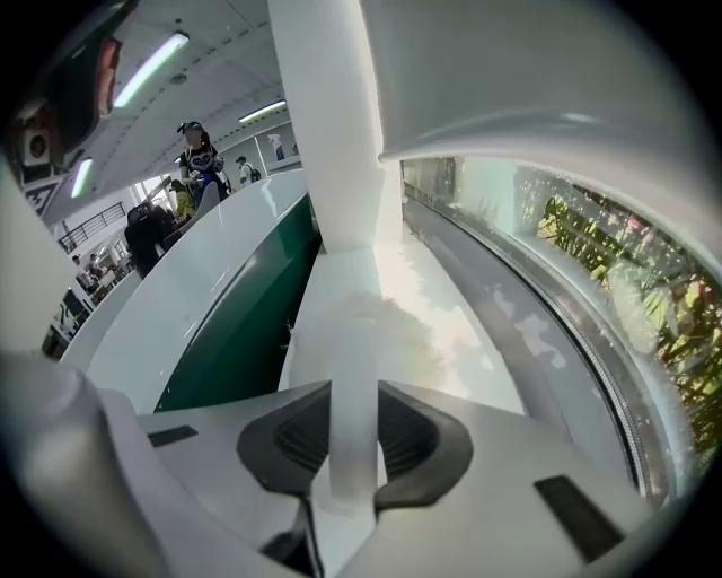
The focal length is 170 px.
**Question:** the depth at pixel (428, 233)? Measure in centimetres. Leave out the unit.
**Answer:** 37.2

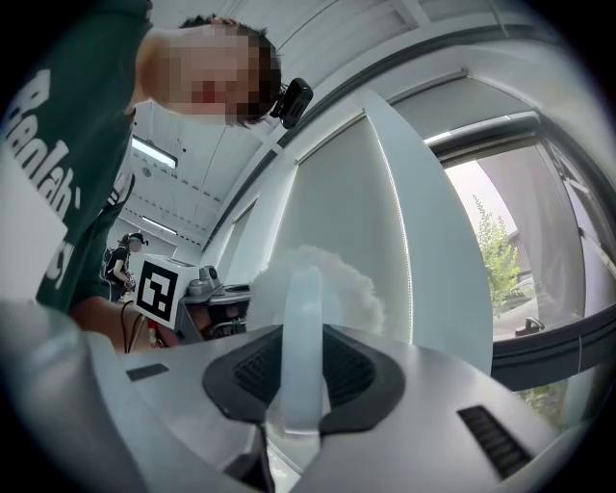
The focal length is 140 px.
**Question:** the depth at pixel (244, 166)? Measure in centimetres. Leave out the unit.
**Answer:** 171.2

